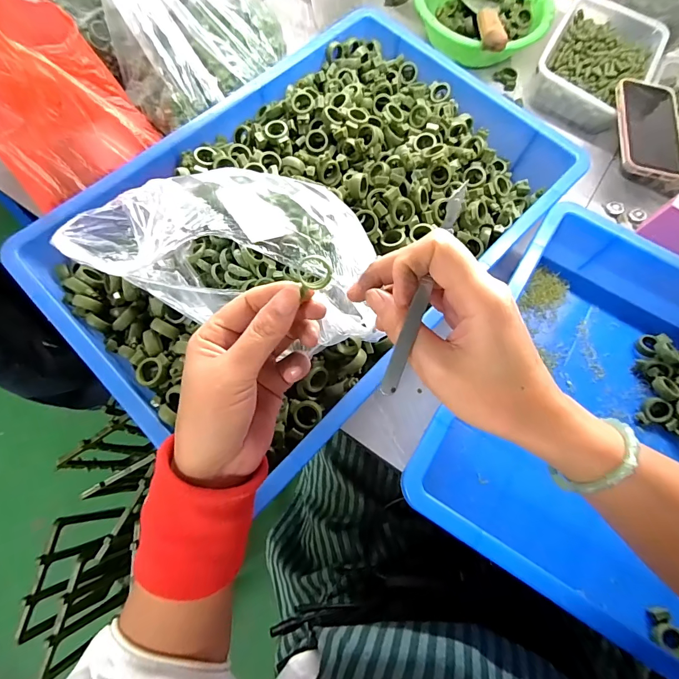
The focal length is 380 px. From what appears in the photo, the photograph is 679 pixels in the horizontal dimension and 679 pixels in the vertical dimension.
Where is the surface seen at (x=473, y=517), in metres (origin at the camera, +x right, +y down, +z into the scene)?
(0.135, 0.180, 0.390)

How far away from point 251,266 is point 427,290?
173 mm

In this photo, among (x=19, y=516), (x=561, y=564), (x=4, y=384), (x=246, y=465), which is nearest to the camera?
(x=246, y=465)

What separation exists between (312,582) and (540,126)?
0.63m

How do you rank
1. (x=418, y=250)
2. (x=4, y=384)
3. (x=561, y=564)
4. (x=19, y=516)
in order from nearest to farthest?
(x=418, y=250) < (x=561, y=564) < (x=4, y=384) < (x=19, y=516)

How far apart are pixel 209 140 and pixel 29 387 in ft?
2.24

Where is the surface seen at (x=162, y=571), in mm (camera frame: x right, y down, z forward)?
(-113, 147, 243)

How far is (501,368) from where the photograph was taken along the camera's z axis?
198 mm

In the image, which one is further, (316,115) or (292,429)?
(316,115)

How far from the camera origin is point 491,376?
0.20m

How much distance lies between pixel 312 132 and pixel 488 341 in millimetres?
362

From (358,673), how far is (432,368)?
0.25 m

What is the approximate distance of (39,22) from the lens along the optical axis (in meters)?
0.41

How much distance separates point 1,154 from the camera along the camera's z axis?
0.39 m

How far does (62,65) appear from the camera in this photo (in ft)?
1.32

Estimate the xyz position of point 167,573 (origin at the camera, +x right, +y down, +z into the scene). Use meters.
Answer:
(-0.109, 0.148, 0.243)

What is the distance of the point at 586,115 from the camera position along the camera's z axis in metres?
0.55

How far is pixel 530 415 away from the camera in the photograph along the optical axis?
0.675ft

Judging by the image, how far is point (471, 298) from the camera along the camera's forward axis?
0.20 metres

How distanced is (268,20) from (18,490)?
1349mm

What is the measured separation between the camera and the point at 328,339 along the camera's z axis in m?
0.31

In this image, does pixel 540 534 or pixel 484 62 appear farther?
pixel 484 62

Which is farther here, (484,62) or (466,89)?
(484,62)
